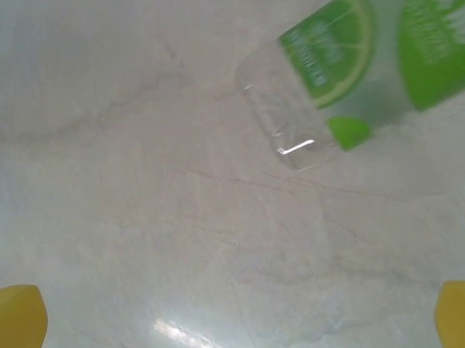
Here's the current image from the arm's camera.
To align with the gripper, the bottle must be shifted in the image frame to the left.
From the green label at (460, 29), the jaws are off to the left as seen in the photo.
